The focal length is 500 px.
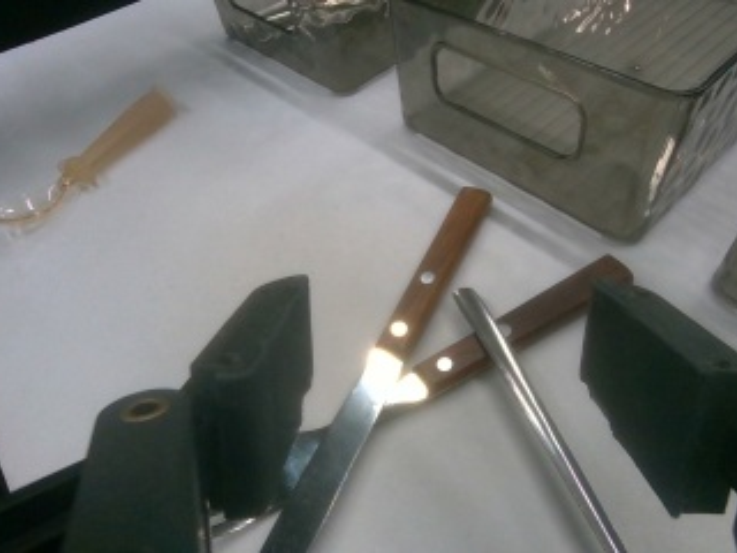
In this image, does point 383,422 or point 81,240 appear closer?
point 383,422

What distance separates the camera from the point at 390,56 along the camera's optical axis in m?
0.328

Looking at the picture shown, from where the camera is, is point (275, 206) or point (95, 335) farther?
point (275, 206)

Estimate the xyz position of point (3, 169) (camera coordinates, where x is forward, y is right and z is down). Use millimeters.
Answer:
(325, -226, -67)

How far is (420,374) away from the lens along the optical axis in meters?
0.184

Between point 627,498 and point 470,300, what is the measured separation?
0.287ft

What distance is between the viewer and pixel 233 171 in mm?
291

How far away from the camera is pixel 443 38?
0.222m

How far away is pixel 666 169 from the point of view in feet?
0.606

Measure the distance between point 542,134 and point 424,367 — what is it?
4.89 inches

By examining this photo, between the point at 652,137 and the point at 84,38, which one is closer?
the point at 652,137

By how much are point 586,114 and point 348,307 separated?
0.124 m

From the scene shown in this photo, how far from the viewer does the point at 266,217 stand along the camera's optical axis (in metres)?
0.263

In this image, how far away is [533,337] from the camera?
191 millimetres

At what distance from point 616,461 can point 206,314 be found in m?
0.176

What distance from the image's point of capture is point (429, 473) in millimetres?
171

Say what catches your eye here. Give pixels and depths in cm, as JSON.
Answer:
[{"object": "brown-handled knife", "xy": [404, 346], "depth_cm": 19.1}, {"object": "slim metal rod", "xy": [537, 420], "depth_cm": 16.9}]

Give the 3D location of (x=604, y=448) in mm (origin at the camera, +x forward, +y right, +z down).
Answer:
(166, 81, 59)
